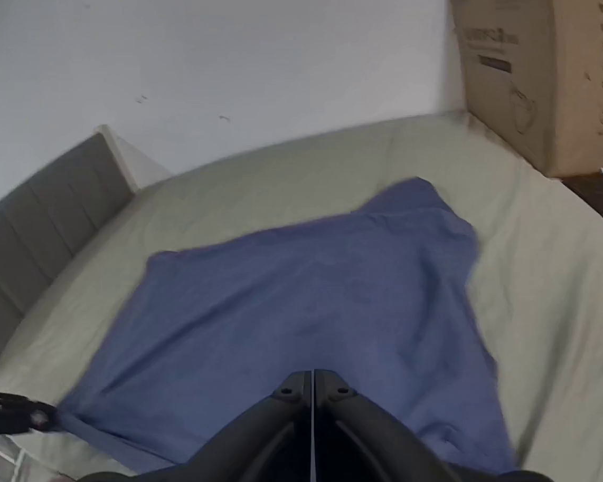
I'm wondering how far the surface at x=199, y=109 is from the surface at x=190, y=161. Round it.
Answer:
approx. 0.25 m
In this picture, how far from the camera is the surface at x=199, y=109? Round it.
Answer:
approx. 1.11 m
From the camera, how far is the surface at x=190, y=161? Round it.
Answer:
approx. 1.26 m
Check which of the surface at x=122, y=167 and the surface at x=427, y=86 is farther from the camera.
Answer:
the surface at x=122, y=167
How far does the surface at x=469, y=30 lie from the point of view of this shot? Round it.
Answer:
approx. 0.70 m
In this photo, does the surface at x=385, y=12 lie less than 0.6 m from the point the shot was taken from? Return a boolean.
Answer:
false
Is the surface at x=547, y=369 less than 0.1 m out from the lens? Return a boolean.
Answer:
false
